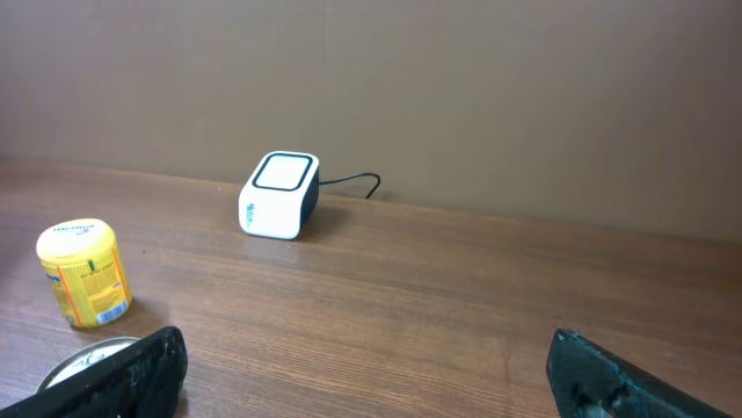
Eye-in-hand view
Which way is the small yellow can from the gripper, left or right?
left
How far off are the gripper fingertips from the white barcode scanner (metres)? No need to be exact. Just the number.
0.43
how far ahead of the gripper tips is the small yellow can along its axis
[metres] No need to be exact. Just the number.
0.21
